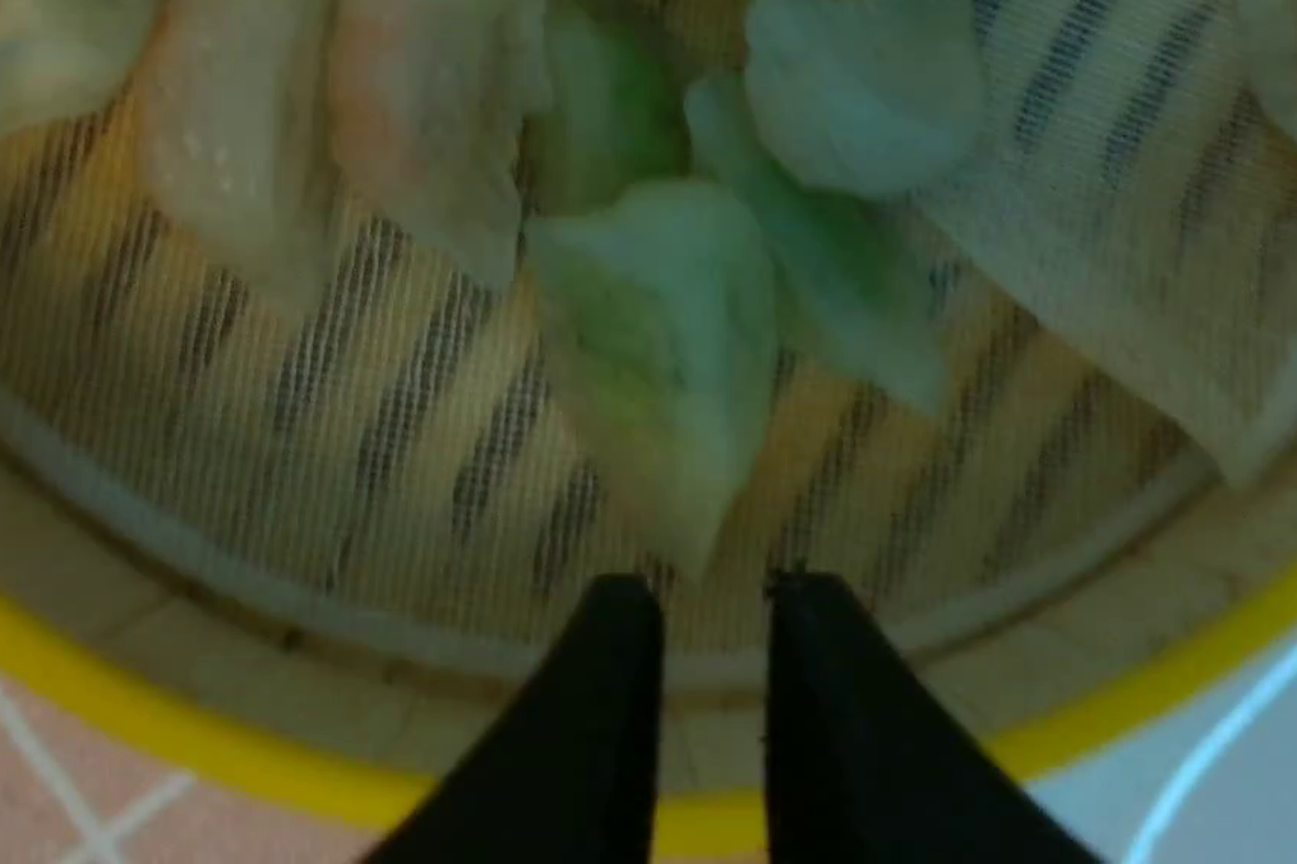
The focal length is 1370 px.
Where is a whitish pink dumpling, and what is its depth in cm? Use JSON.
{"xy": [436, 64], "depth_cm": 16.9}
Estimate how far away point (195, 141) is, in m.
0.170
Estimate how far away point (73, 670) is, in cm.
13.5
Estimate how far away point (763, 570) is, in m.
0.190
